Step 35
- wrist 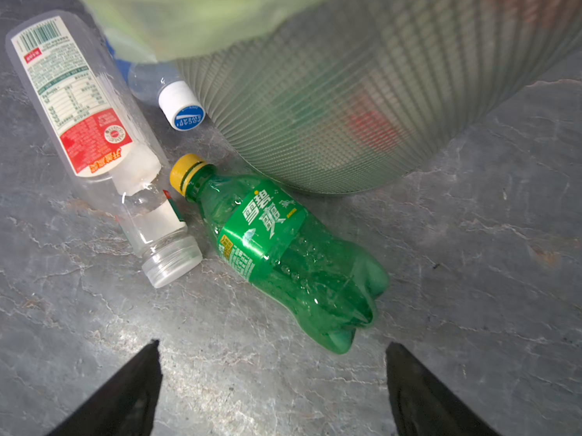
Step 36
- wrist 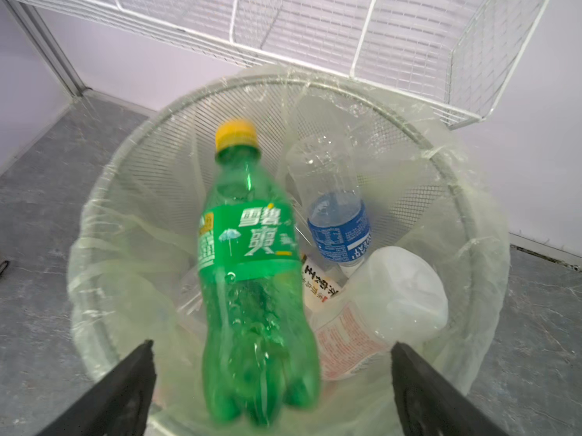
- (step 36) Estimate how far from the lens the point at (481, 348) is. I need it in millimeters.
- 160 millimetres.
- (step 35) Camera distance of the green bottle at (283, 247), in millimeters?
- 155 millimetres.
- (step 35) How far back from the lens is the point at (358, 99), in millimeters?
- 91 millimetres.
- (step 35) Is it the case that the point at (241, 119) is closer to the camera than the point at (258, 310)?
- Yes.
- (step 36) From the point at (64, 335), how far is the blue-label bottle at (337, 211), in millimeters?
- 436 millimetres.
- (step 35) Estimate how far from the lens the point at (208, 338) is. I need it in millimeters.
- 202 millimetres.
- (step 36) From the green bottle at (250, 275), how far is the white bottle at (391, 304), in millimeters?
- 87 millimetres.
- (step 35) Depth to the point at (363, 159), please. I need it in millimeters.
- 139 millimetres.
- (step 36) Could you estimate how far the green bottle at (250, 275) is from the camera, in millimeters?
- 136 millimetres.
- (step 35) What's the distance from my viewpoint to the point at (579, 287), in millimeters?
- 204 millimetres.
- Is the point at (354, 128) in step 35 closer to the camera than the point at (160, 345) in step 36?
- Yes.
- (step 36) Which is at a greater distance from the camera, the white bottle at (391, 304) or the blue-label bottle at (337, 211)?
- The blue-label bottle.
